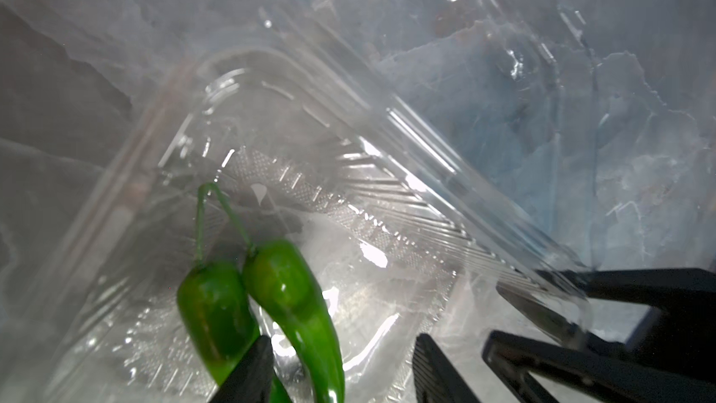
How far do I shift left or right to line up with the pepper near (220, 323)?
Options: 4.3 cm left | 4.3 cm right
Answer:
4.3 cm left
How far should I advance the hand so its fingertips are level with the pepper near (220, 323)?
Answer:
0.6 cm.
